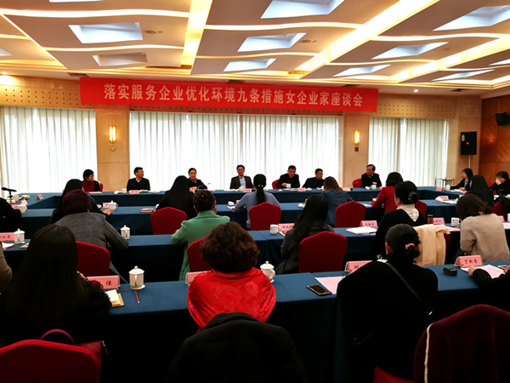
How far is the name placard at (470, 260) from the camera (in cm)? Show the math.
Endpoints: (454, 263), (482, 262)
Actual size ≈ 20.5 cm
Size in pixels = √((482 − 454)² + (263 − 262)²) = 28 px
Focal length ≈ 400 px
Depth = focal length × actual size ÷ size in pixels = 400 × 20.5 ÷ 28 = 292.9 cm
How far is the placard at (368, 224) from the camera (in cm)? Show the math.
Endpoints: (360, 222), (377, 224)
Actual size ≈ 19.4 cm
Size in pixels = √((377 − 360)² + (224 − 222)²) = 17 px
Depth = focal length × actual size ÷ size in pixels = 400 × 19.4 ÷ 17 = 456.5 cm
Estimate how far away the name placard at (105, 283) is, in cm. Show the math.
Endpoints: (87, 280), (119, 278)
Actual size ≈ 19.2 cm
Size in pixels = √((119 − 87)² + (280 − 278)²) = 32 px
Depth = focal length × actual size ÷ size in pixels = 400 × 19.2 ÷ 32 = 240.0 cm
